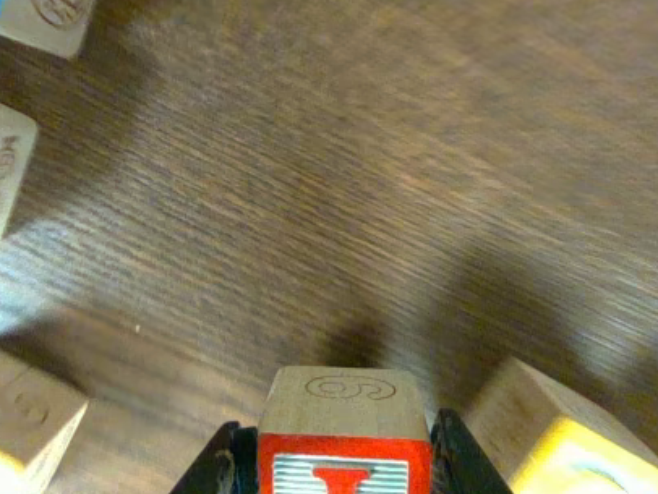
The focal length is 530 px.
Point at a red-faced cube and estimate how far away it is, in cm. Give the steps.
Location: (342, 428)
Edge pixels: (258, 460), (429, 463)
Apparent size = √((429 - 258)² + (463 - 460)²) = 171 px
True size ≈ 2.7 cm
Distance = focal length · true size / apparent size = 530 · 2.7 / 171 = 8.4 cm
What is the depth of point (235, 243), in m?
0.121
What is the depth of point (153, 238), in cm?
12.1
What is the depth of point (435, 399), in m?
0.128
